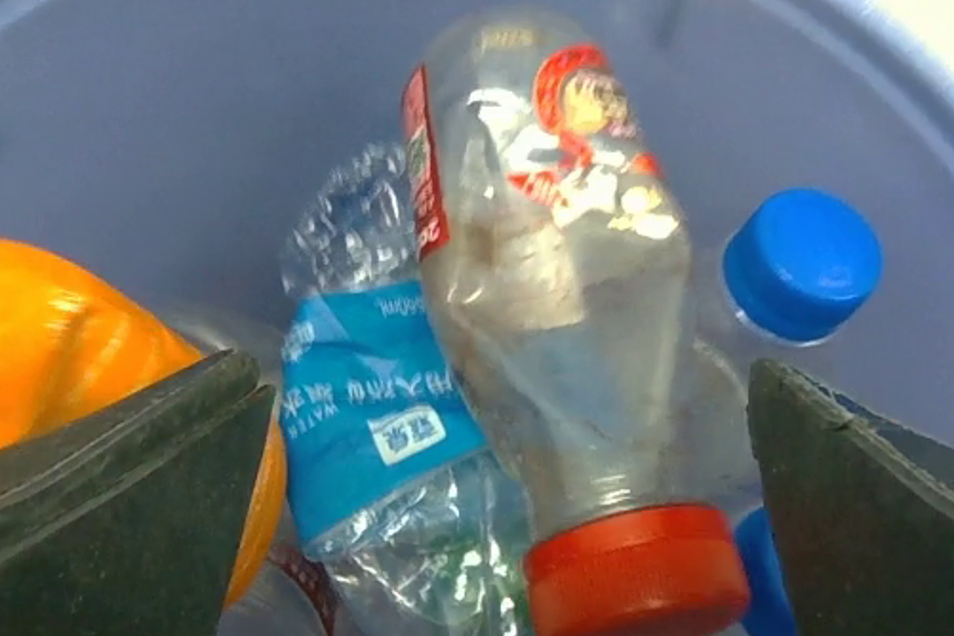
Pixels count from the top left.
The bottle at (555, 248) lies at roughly 17.5 cm from the camera.
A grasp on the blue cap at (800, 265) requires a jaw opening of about 3.2 cm.
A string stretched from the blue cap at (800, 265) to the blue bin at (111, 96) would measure 15.5 cm.
